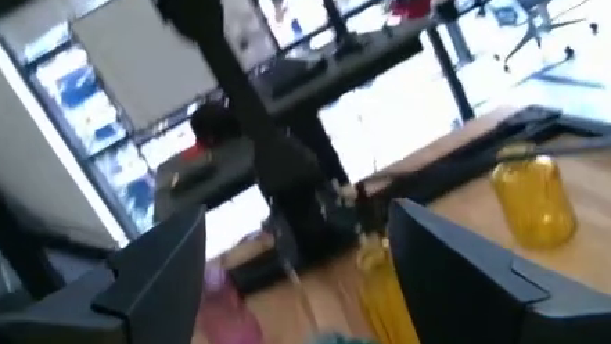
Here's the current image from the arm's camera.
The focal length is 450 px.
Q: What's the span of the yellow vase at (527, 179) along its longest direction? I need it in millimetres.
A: 91 mm.
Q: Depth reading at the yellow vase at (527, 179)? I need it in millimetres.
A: 435 mm.
